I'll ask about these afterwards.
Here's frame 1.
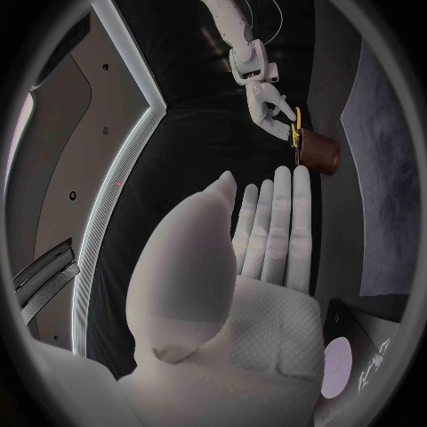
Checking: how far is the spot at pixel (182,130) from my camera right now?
approx. 112.4 cm
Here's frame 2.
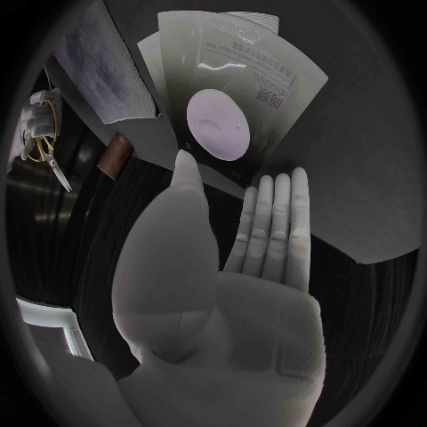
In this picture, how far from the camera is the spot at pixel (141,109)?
approx. 15.1 cm
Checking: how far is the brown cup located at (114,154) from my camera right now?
approx. 27.3 cm
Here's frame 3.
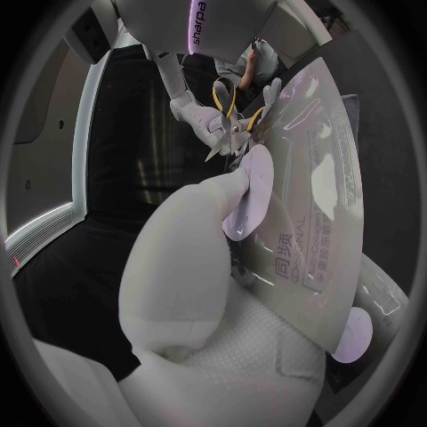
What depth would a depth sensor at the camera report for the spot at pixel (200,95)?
approx. 101.3 cm
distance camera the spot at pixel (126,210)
approx. 123.1 cm
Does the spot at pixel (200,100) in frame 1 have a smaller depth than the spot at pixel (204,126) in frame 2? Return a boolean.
false
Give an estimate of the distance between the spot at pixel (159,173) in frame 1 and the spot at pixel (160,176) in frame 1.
approx. 4.6 cm
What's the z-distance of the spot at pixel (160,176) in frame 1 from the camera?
approx. 101.6 cm
